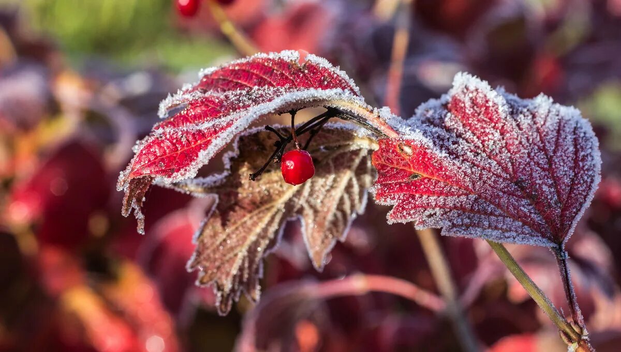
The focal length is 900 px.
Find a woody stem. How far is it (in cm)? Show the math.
Location: (534, 292)
Endpoints: (488, 240), (578, 341)
Size in pixels = sqrt((578 - 488)^2 + (341 - 240)^2) = 135 px
Actual size ≈ 3.0 cm
Depth = focal length * actual size / size in pixels = 900 * 3.0 / 135 = 20.0 cm
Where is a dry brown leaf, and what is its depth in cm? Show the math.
Location: (276, 205)
Endpoints: (188, 269), (372, 139)
Size in pixels = sqrt((372 - 188)^2 + (269 - 139)^2) = 225 px
Actual size ≈ 6.1 cm
Depth = focal length * actual size / size in pixels = 900 * 6.1 / 225 = 24.4 cm
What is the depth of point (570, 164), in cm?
21.8
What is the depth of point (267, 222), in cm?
24.6
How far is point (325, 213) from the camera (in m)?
0.253
